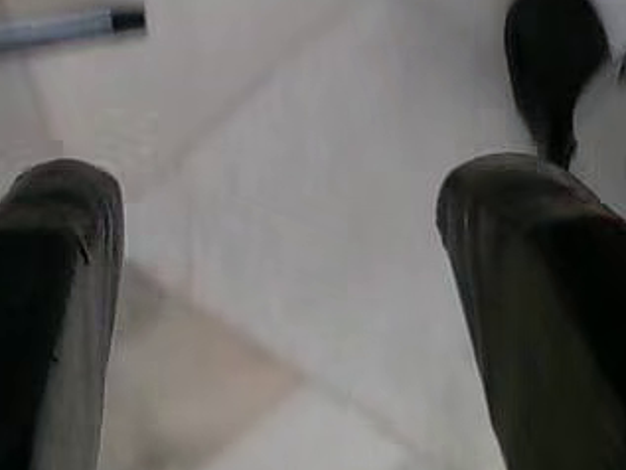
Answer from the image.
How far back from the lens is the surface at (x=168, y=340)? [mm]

726 millimetres

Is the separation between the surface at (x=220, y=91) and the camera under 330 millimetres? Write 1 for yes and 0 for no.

0

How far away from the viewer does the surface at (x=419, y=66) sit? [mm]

627 millimetres

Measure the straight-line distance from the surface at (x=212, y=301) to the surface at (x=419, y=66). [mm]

269 millimetres

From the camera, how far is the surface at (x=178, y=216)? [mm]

683 millimetres

